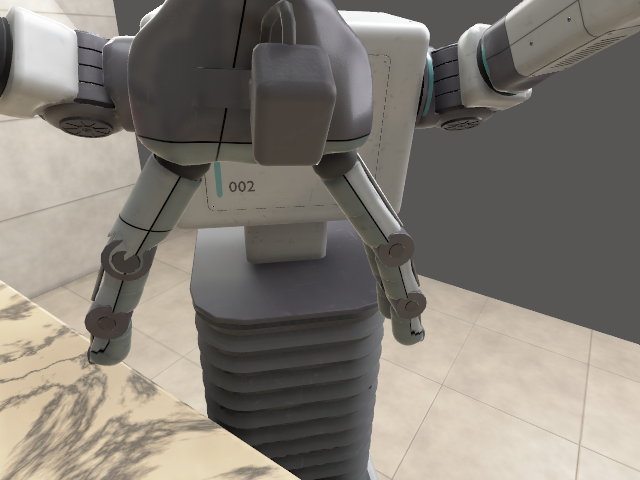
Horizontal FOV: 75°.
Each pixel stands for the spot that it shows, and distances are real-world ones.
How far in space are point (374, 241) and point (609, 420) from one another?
1.896 m

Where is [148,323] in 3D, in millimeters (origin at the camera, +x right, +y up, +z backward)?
(-840, -409, -2039)

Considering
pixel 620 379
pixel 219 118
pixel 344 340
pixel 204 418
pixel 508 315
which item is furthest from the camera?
pixel 508 315

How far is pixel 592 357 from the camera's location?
1.903 meters

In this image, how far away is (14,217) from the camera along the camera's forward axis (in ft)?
6.660

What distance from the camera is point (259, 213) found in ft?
1.973

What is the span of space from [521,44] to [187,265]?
2.372m

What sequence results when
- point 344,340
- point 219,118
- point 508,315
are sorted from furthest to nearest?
point 508,315 → point 344,340 → point 219,118

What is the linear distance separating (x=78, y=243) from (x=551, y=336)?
2.543 metres

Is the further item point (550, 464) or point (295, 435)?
point (550, 464)

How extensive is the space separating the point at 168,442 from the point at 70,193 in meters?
2.153

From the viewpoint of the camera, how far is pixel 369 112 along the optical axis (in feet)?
0.534

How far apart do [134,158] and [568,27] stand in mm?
2497

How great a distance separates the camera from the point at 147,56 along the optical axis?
0.460 feet

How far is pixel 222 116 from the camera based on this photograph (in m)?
0.141

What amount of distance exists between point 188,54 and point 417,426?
1639 mm

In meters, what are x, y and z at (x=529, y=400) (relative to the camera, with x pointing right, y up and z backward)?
(0.837, -0.641, -1.663)

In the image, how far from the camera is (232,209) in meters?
0.588

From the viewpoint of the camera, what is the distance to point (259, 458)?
0.460m

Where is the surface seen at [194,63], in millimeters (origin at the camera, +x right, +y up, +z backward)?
(-41, 57, -135)

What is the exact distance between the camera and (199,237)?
2.595 feet

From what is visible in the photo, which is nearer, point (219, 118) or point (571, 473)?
point (219, 118)

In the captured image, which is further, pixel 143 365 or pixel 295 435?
pixel 143 365
